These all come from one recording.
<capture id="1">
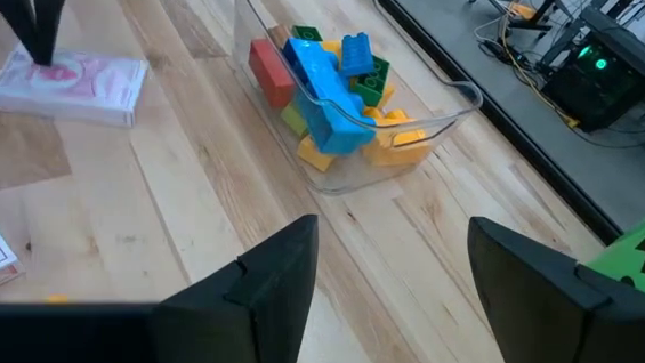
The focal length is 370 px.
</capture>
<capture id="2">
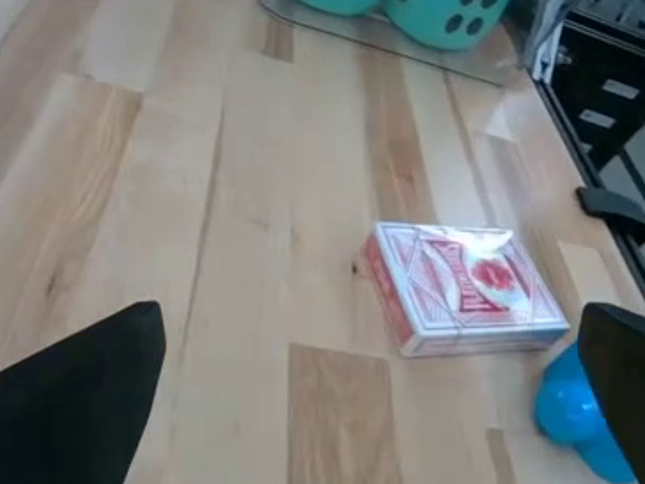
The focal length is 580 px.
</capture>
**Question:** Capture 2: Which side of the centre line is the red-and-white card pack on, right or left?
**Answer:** right

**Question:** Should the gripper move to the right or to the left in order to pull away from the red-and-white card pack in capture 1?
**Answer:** right

